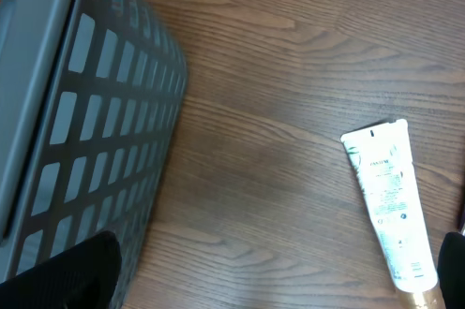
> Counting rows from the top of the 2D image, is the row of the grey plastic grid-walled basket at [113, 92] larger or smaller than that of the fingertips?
smaller
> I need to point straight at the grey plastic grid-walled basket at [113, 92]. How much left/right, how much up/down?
left: 3.8 inches and up: 0.7 inches
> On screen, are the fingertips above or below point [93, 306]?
above
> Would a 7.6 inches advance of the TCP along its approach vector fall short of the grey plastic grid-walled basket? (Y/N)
N
